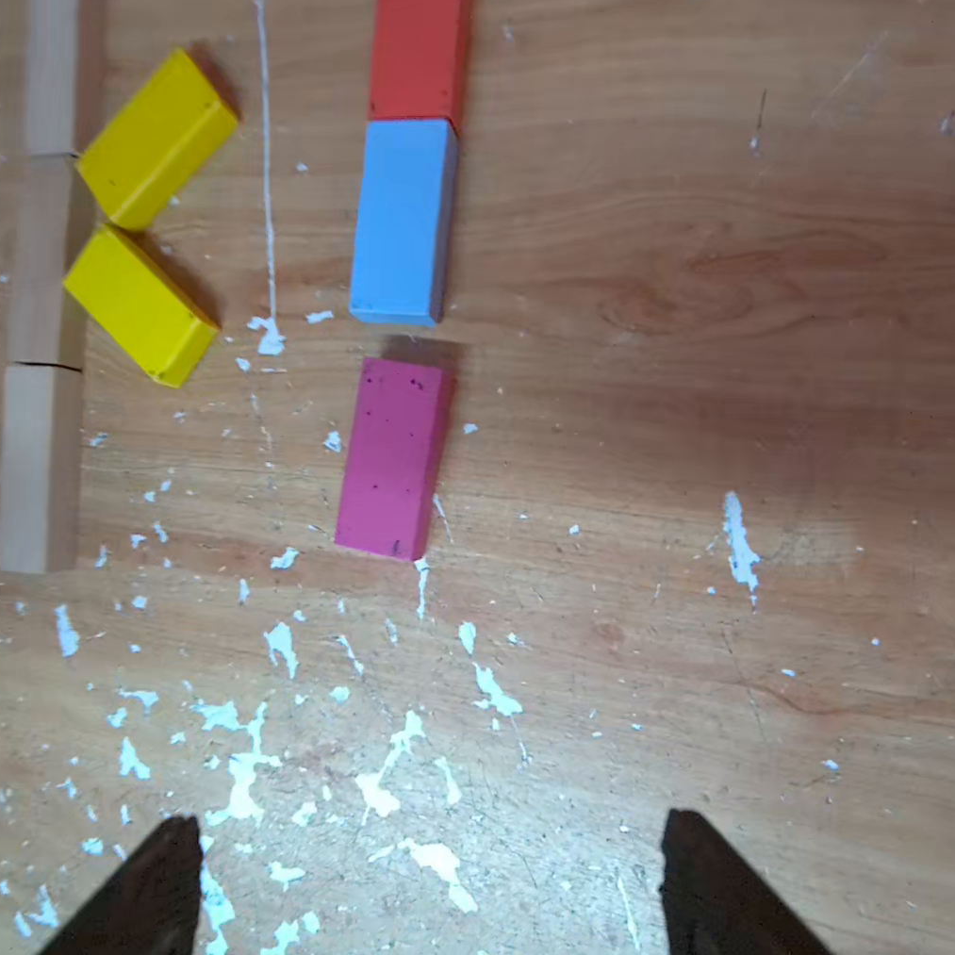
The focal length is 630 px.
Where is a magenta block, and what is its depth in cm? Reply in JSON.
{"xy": [400, 414], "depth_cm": 21.2}
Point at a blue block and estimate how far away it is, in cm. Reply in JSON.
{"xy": [412, 151], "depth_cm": 21.2}
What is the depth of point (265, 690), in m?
0.238
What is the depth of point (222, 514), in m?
0.244
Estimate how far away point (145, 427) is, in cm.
25.4
